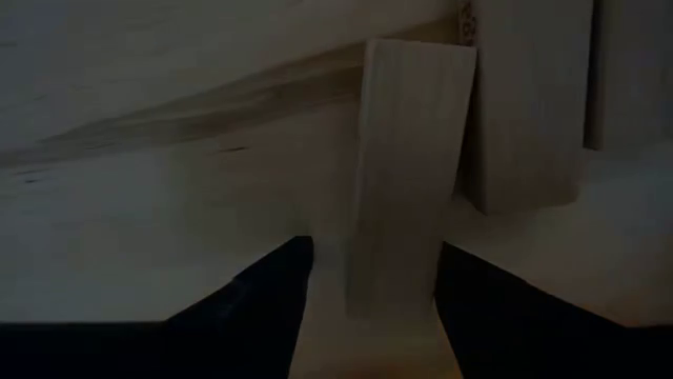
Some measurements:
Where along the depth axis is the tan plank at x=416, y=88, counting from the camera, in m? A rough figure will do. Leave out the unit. 0.08
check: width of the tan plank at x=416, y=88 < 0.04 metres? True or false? true
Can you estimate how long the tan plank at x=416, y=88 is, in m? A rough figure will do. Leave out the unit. 0.07
